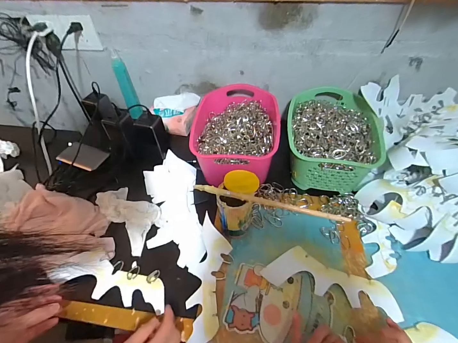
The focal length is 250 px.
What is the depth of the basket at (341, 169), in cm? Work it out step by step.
Endpoints: (336, 87), (336, 192)
True size: about 25.7 cm
Size in pixels = 192 - 87 = 105 px
Distance = focal length * true size / size in pixels = 250 * 25.7 / 105 = 61.2 cm
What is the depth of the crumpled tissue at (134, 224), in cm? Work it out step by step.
Endpoints: (97, 193), (141, 255)
True size: about 16.8 cm
Size in pixels = sqrt((141 - 97)^2 + (255 - 193)^2) = 76 px
Distance = focal length * true size / size in pixels = 250 * 16.8 / 76 = 55.3 cm
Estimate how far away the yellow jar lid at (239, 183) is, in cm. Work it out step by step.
Endpoints: (223, 178), (260, 184)
True size: about 6.9 cm
Size in pixels = sqrt((260 - 223)^2 + (184 - 178)^2) = 37 px
Distance = focal length * true size / size in pixels = 250 * 6.9 / 37 = 46.6 cm
